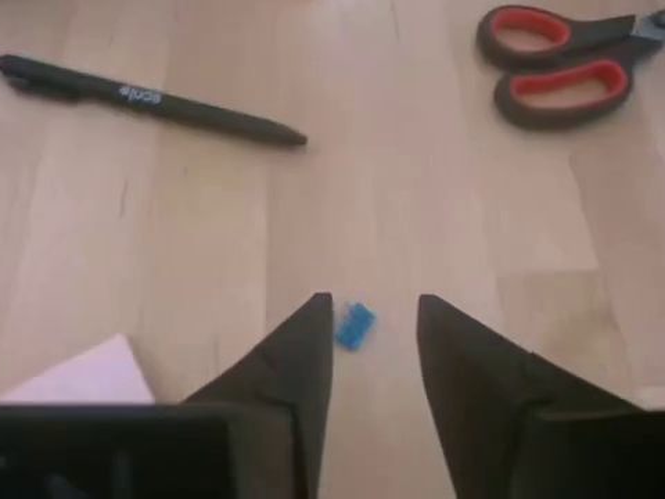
Operator: How far into the scene is the spot at pixel (442, 246), counting from the camera?
Robot: 188 millimeters.
Operator: How far into the scene is the spot at pixel (541, 169), counting from the camera?
Robot: 207 millimeters.
Operator: How far into the scene is the spot at pixel (529, 121), counting from the camera?
Robot: 211 millimeters.
